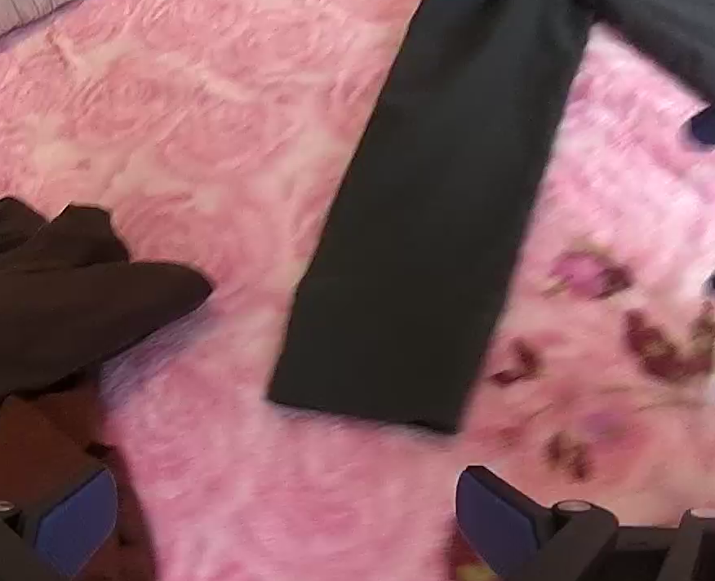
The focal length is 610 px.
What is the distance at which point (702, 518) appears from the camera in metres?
0.09

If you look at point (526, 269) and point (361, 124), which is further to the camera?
point (361, 124)

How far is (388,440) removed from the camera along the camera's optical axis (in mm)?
307

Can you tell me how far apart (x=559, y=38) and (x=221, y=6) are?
327 mm

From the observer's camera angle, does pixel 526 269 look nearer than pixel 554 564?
No

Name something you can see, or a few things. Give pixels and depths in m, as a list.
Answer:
- pink floral bedspread [154,99]: 0.499 m

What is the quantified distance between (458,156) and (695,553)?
0.34m

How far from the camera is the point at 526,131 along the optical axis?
1.283 ft

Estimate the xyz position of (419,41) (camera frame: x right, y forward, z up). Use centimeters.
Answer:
(5.2, 45.2, 19.6)

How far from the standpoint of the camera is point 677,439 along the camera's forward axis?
28.2 centimetres

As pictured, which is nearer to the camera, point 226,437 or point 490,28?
point 226,437

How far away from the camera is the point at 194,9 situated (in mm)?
560

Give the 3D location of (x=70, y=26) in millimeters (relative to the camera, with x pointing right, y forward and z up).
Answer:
(-316, 591, 307)

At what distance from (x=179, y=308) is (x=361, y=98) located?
0.22 metres

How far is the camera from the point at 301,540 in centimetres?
28.7

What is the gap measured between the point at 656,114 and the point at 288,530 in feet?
1.22

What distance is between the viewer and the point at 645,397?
0.30 metres

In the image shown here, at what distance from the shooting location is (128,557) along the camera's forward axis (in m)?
0.27
